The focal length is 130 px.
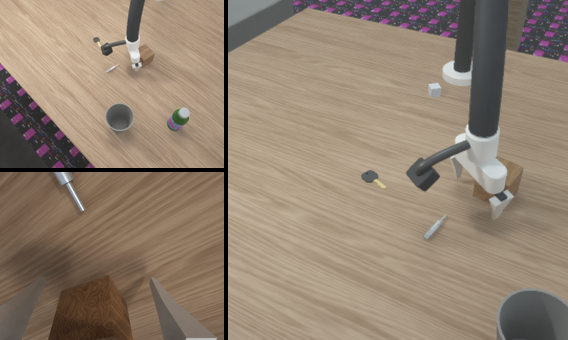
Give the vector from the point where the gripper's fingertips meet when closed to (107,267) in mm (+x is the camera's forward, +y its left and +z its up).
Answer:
(2, -8, 11)

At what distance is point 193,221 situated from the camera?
10.2 cm

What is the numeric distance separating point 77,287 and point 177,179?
0.123 m

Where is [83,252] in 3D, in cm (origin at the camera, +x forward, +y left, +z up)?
(11.2, 2.4, 0.3)

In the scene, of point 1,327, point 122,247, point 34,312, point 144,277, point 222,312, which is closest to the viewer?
point 1,327

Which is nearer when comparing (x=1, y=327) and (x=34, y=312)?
(x=1, y=327)

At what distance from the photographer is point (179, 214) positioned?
0.097 metres

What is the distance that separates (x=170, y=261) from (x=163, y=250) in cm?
1.6

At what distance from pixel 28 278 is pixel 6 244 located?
0.039 m

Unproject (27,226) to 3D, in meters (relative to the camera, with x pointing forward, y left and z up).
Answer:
(0.095, 0.061, 0.021)

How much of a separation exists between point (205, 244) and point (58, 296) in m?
0.158

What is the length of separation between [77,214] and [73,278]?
6.6 cm

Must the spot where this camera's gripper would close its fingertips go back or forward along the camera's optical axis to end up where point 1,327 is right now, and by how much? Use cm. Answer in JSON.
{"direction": "back", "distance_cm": 5.1}

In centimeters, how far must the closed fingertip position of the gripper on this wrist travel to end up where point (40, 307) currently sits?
9.0

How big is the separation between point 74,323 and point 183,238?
0.374 feet

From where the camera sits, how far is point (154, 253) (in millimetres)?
119

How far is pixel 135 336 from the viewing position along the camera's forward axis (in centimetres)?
24.0

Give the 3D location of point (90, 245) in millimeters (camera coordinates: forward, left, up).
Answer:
(109, 18, 8)

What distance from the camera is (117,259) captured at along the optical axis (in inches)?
4.72

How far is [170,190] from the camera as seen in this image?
0.282 feet

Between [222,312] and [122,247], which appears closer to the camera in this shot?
[122,247]

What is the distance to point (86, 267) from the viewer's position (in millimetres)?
124

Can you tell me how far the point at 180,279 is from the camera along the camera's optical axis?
0.474ft

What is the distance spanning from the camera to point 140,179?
0.081 metres

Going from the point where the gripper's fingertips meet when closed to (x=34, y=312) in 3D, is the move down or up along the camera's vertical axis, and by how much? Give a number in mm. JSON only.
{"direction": "down", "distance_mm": 49}

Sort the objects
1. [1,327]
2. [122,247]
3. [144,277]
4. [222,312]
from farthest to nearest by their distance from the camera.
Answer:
[222,312], [144,277], [122,247], [1,327]
